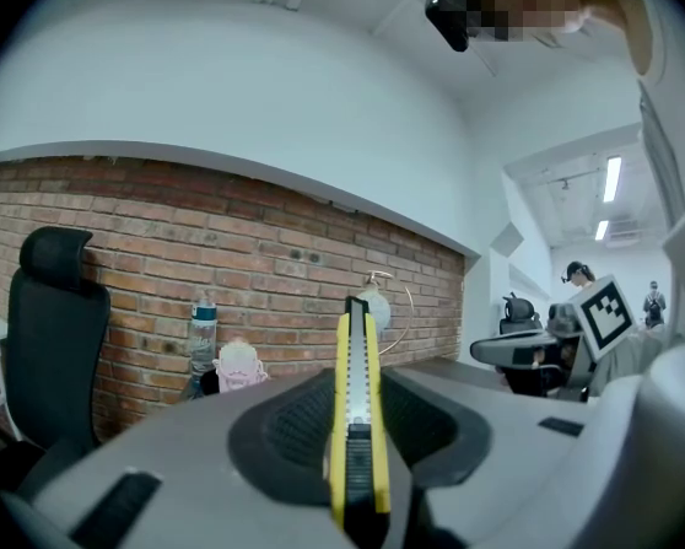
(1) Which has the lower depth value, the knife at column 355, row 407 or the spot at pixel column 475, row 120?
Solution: Out of the knife at column 355, row 407 and the spot at pixel column 475, row 120, closest to the camera is the knife at column 355, row 407.
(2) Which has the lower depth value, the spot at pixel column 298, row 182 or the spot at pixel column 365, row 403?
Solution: Out of the spot at pixel column 298, row 182 and the spot at pixel column 365, row 403, closest to the camera is the spot at pixel column 365, row 403.
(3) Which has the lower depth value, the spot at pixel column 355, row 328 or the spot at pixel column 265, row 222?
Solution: Out of the spot at pixel column 355, row 328 and the spot at pixel column 265, row 222, closest to the camera is the spot at pixel column 355, row 328.
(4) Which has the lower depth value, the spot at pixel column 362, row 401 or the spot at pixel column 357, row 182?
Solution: Out of the spot at pixel column 362, row 401 and the spot at pixel column 357, row 182, closest to the camera is the spot at pixel column 362, row 401.
